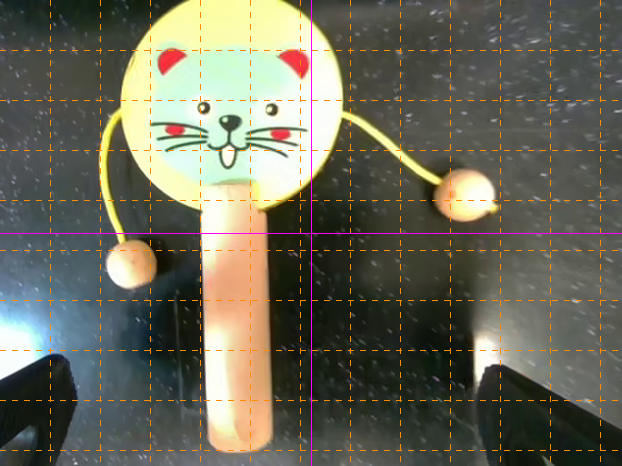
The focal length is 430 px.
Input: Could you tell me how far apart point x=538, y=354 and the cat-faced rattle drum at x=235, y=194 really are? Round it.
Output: They're about 8 centimetres apart.
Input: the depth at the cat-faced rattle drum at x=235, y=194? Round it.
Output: 8 centimetres.
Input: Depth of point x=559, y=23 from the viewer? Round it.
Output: The camera is 10 centimetres from point x=559, y=23.
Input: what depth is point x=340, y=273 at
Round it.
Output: Close to 10 centimetres.
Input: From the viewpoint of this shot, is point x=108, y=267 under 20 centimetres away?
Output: yes
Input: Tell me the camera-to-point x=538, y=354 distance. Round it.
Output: 10 centimetres.
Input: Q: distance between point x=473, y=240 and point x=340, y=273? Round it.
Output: About 3 centimetres.
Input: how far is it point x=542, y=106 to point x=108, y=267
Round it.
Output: Around 10 centimetres, point to point.
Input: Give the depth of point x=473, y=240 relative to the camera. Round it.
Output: It's roughly 10 centimetres from the lens.
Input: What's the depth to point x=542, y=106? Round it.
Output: The depth is 10 centimetres.
